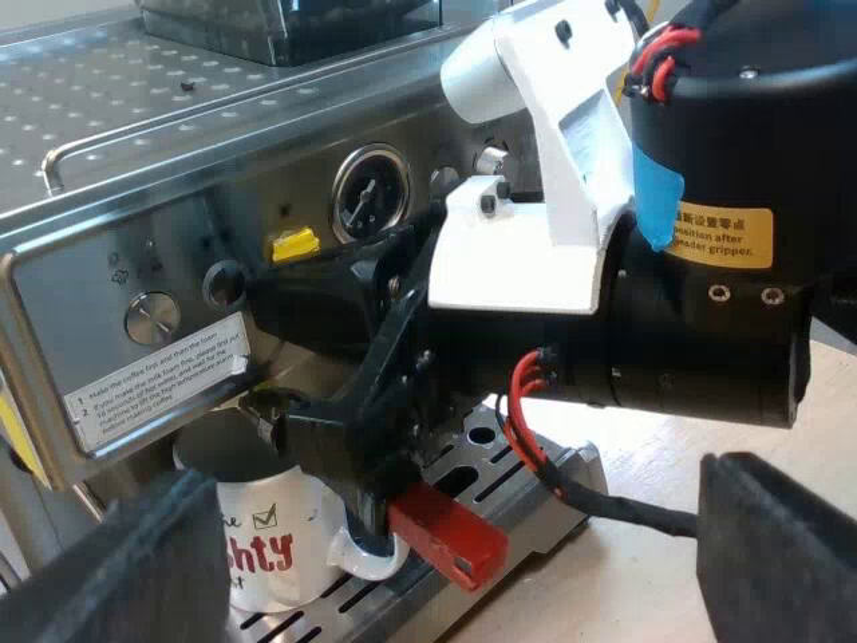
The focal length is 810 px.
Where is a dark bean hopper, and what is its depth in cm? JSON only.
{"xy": [288, 27], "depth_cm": 35.4}
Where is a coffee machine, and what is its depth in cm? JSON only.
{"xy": [121, 174], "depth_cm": 26.3}
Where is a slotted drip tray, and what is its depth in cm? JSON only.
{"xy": [502, 462], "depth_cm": 53.2}
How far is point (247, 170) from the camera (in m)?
0.295
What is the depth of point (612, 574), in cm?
52.2
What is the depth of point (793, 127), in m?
0.171
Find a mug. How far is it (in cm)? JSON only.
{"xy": [275, 543], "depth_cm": 41.3}
